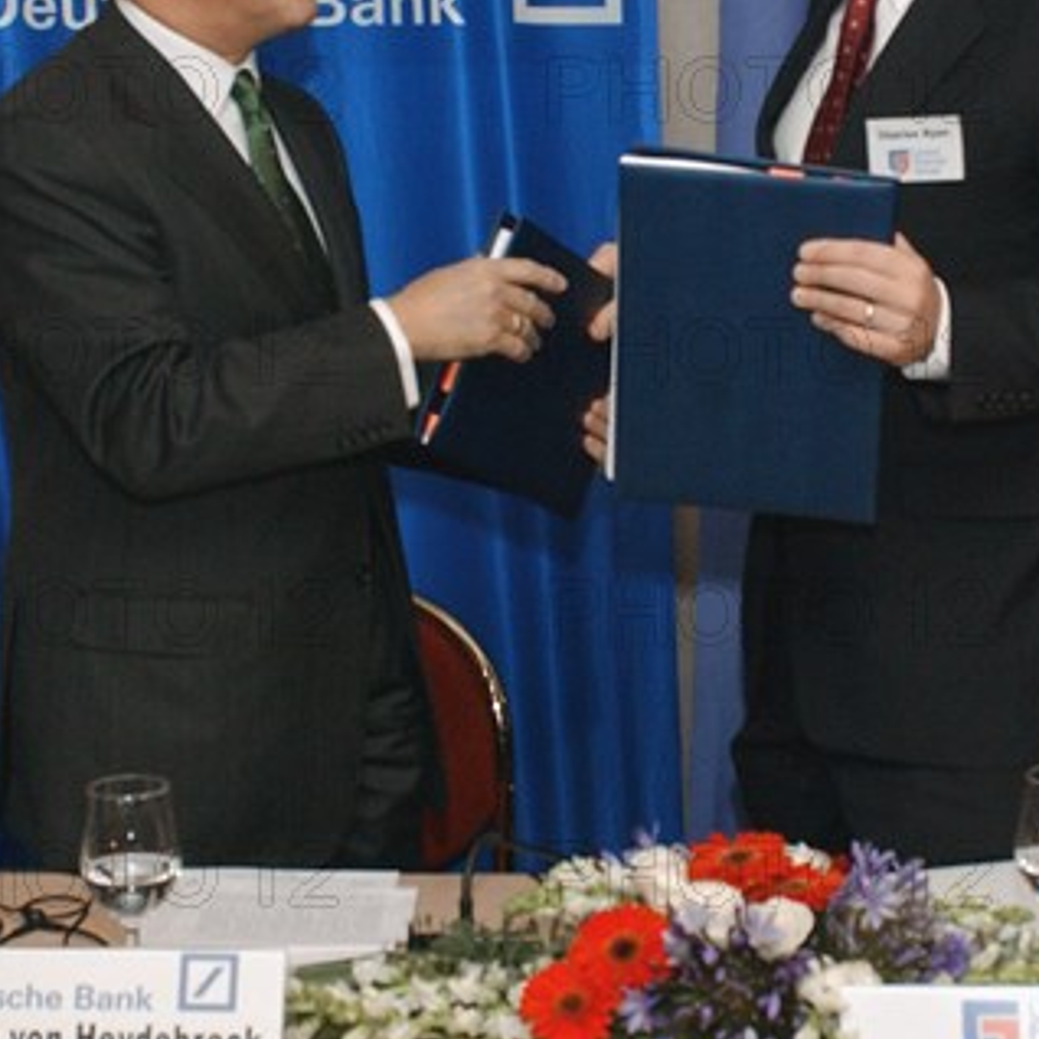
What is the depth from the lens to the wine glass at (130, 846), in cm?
233.2
